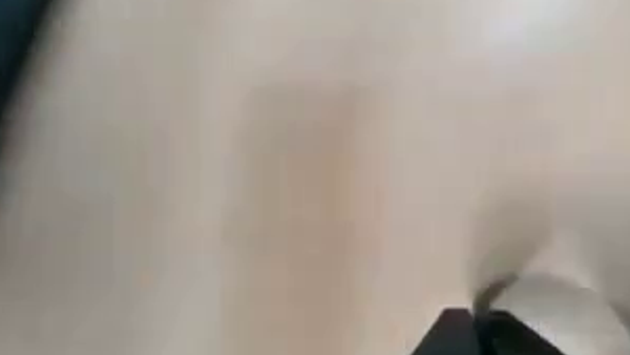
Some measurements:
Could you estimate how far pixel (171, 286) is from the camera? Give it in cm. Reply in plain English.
The depth of pixel (171, 286) is 16.4 centimetres.
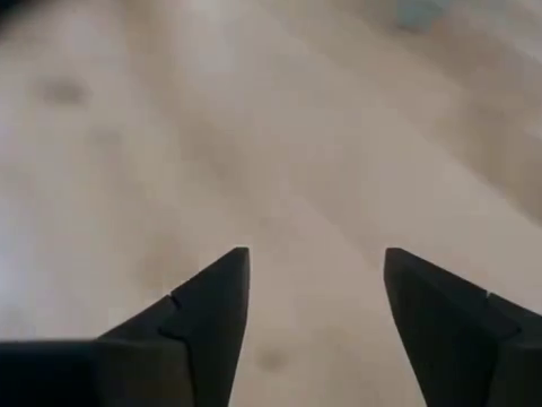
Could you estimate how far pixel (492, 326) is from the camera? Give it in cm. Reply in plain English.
The depth of pixel (492, 326) is 6.2 centimetres.
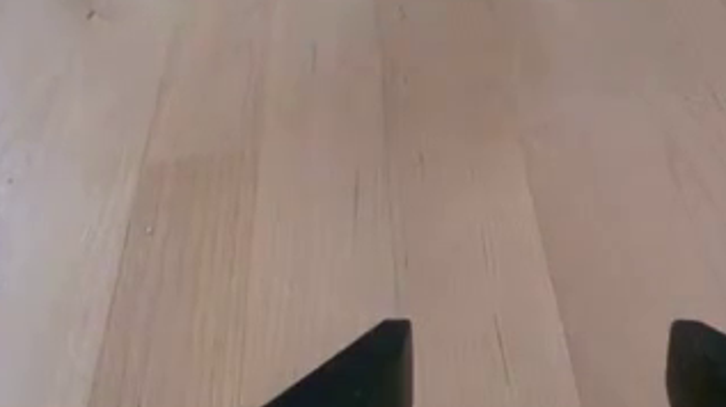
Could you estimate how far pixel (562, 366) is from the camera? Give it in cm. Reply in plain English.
The depth of pixel (562, 366) is 19.8 centimetres.
